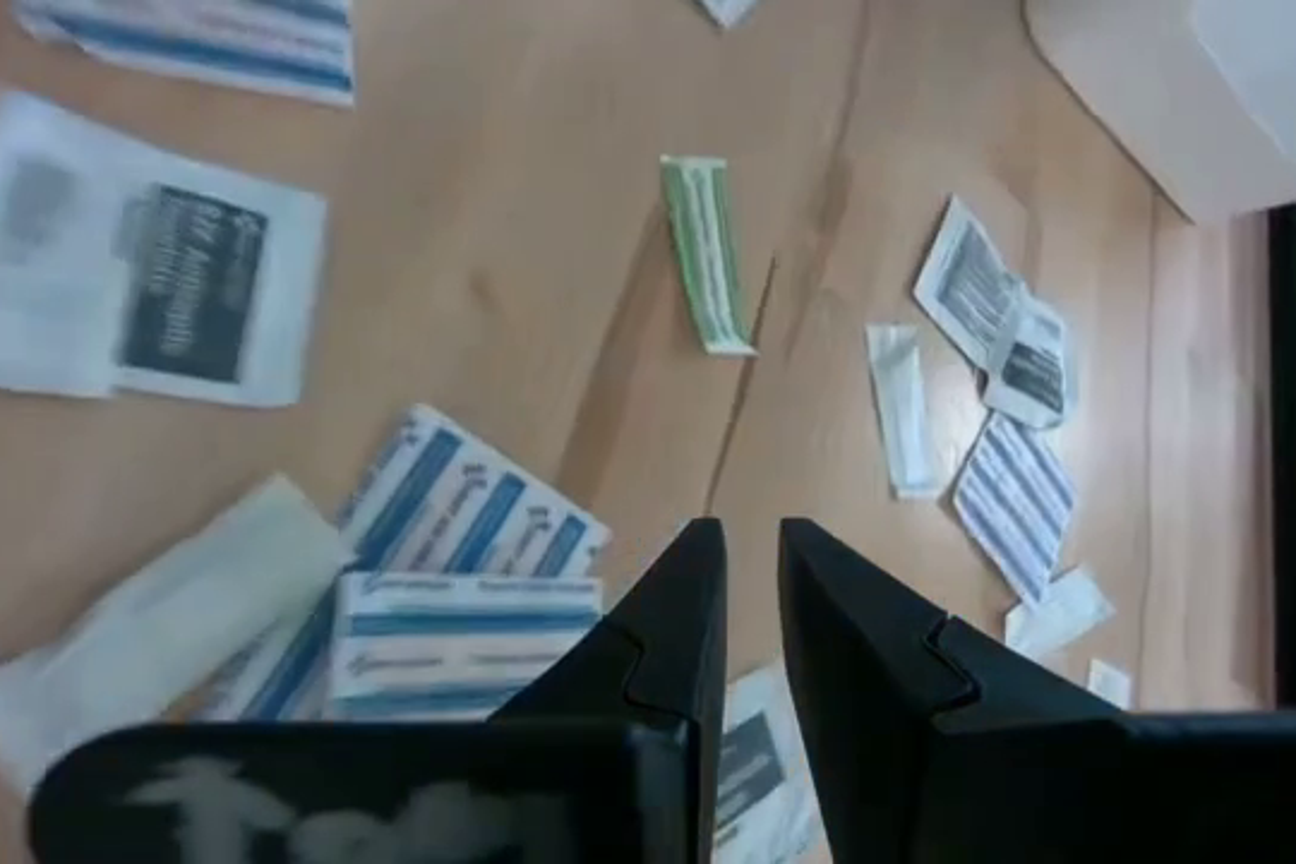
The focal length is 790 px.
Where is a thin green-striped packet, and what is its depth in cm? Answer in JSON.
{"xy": [690, 171], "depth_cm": 23.0}
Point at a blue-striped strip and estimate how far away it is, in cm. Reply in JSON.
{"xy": [466, 560], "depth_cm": 17.3}
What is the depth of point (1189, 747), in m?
0.036
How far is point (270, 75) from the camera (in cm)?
16.7
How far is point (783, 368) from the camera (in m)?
0.238
